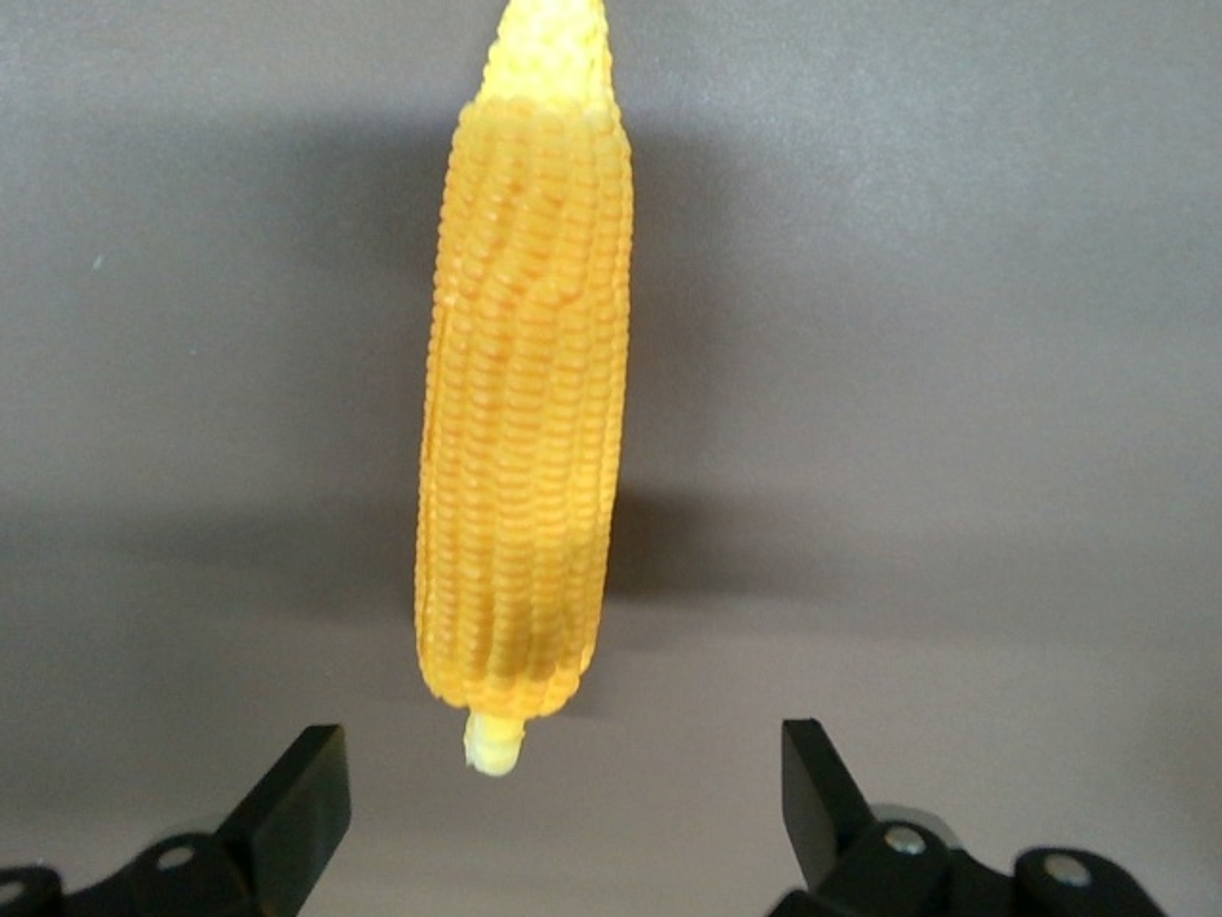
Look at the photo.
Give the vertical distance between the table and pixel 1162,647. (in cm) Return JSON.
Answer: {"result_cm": 0.0}
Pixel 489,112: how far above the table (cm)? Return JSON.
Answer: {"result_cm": 3.1}
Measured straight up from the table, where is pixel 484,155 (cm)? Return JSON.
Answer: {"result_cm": 3.4}
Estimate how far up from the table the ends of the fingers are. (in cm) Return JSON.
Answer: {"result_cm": 6.4}
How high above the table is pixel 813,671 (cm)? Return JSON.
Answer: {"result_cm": 0.0}
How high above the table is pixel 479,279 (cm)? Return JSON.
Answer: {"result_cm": 3.6}
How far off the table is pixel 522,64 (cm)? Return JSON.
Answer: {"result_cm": 2.9}
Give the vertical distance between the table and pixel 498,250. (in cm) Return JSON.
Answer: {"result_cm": 3.7}
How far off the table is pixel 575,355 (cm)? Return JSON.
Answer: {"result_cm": 3.6}
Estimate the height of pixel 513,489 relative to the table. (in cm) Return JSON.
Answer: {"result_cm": 4.0}
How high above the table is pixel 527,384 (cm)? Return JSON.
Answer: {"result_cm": 3.9}
